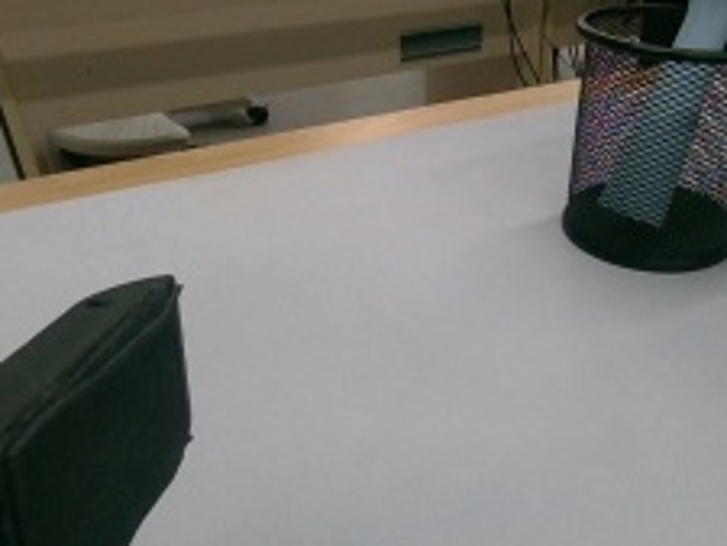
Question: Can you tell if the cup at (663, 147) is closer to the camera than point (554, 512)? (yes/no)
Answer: no

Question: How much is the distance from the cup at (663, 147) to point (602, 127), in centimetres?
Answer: around 2.8 centimetres

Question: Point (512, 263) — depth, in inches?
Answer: around 12.4 inches

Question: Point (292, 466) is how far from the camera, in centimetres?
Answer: around 22.2 centimetres

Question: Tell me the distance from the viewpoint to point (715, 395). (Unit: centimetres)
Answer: around 23.4 centimetres

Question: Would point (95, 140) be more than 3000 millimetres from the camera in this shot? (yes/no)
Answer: no

